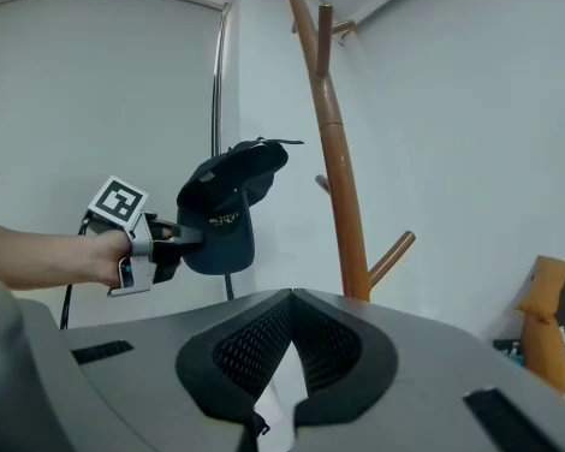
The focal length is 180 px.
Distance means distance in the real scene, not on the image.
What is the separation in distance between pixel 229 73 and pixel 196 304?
3.084ft

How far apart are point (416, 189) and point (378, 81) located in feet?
2.64

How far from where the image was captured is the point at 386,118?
3.065ft

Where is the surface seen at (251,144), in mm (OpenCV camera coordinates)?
(-59, -148, 311)

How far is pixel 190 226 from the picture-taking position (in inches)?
13.38

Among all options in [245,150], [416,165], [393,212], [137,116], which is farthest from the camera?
[393,212]

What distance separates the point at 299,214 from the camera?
0.63m

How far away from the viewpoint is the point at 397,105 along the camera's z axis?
858mm

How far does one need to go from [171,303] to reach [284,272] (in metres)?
0.45

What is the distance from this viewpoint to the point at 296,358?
577mm

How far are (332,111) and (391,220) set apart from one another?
1.06 m

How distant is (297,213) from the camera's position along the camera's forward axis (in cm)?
62.7

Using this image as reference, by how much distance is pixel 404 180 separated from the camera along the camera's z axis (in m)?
0.93

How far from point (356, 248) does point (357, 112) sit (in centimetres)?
107.9

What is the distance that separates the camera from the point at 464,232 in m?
0.71

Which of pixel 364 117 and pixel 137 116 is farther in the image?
pixel 364 117

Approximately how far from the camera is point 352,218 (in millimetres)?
191

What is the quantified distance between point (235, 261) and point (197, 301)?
472mm

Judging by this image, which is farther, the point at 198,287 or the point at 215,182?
the point at 198,287

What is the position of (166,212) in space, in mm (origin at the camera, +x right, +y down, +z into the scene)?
(-427, -39, 617)

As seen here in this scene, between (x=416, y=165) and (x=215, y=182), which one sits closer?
(x=215, y=182)

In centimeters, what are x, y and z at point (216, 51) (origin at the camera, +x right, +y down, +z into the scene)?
(-36.2, -86.3, 64.6)

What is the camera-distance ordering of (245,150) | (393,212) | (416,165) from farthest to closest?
(393,212) → (416,165) → (245,150)
